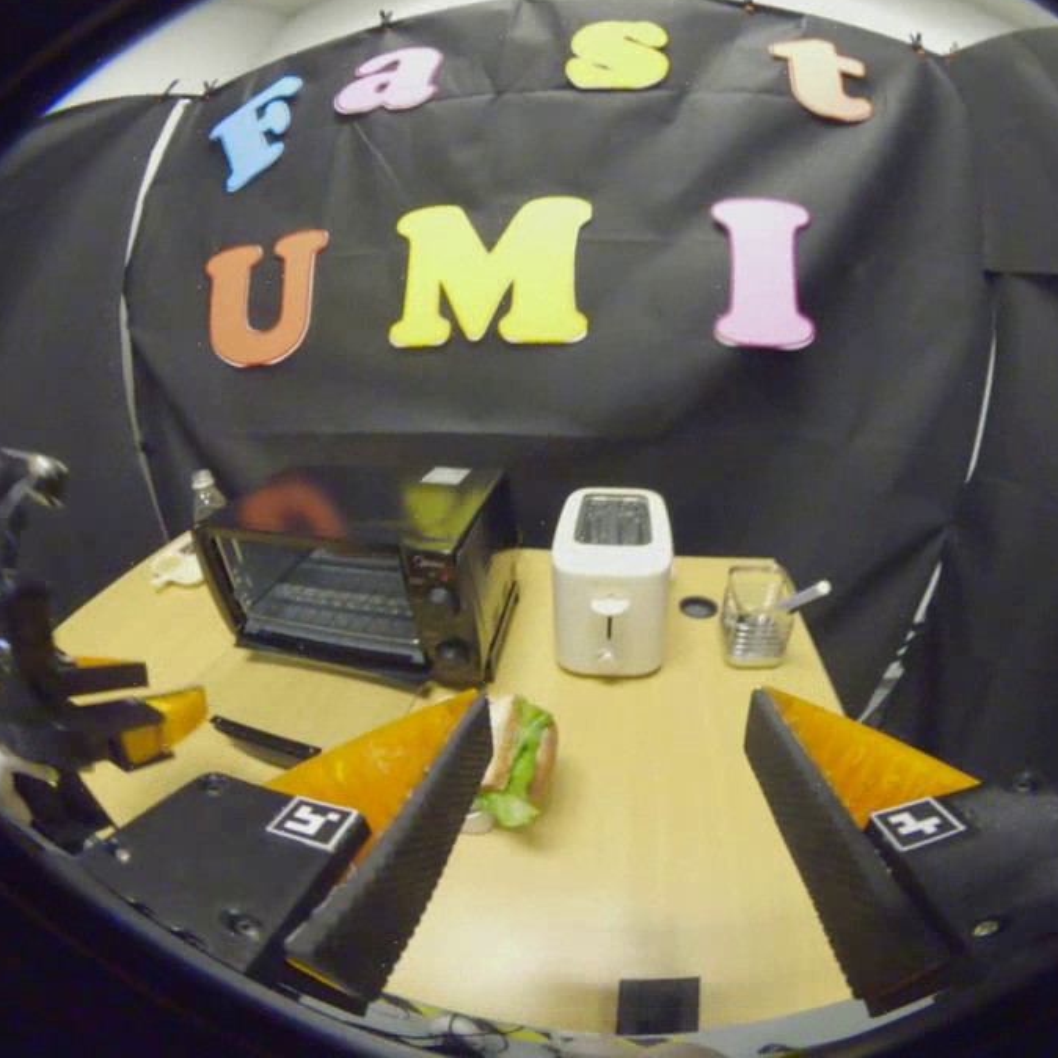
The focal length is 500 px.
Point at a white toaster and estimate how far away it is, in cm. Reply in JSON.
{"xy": [616, 545], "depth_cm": 48.2}
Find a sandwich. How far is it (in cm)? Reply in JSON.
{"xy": [510, 796], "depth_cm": 26.2}
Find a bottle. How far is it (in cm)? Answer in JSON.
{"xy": [211, 498], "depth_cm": 53.6}
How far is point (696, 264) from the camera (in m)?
0.72
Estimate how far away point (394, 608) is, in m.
0.56
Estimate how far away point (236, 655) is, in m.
0.48
